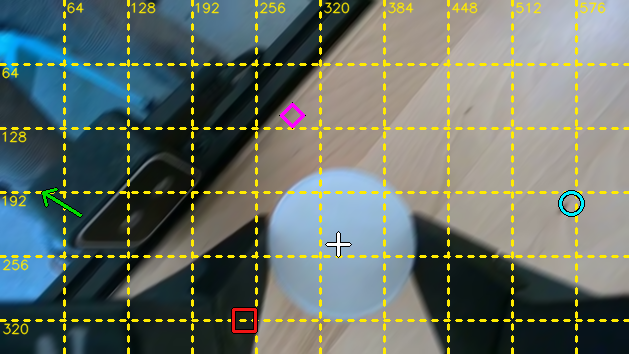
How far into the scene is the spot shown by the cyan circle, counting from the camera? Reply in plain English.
Somewhere near 17 cm.

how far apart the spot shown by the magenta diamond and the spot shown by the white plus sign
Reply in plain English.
It's about 10 cm.

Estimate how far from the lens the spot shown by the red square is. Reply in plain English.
Around 7 cm.

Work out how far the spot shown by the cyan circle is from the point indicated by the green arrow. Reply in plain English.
Somewhere around 24 cm.

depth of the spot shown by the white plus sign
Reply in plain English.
The depth is 9 cm.

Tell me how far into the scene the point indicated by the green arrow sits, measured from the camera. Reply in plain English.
11 cm, roughly.

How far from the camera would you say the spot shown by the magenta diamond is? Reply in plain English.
It's about 17 cm away.

